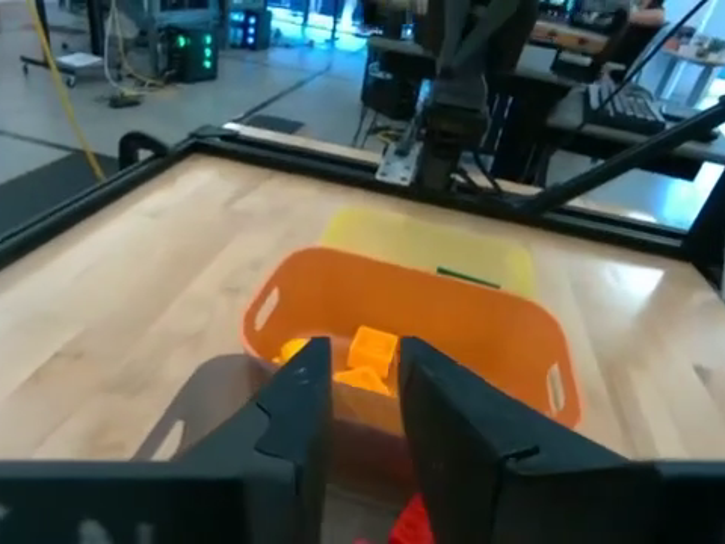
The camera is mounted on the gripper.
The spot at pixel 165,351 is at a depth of 14 in.
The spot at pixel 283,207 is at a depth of 25 in.
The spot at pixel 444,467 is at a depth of 3 in.
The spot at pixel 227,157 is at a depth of 29 in.
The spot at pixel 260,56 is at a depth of 217 in.
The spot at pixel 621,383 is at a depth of 17 in.
